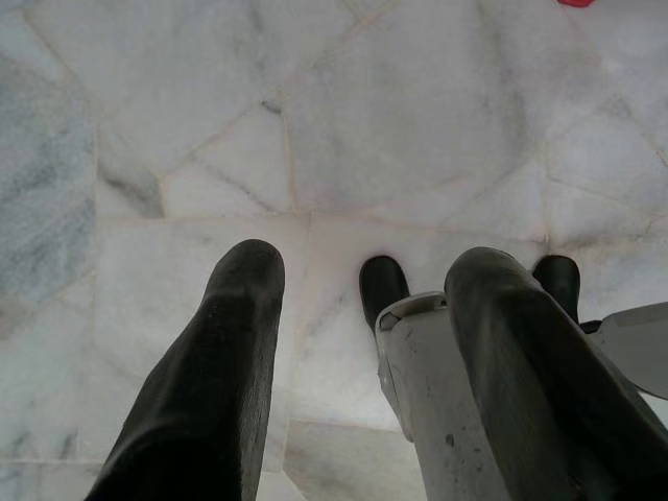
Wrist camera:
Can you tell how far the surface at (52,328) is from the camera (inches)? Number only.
25.5
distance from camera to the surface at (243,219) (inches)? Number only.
25.1
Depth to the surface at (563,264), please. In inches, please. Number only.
24.7
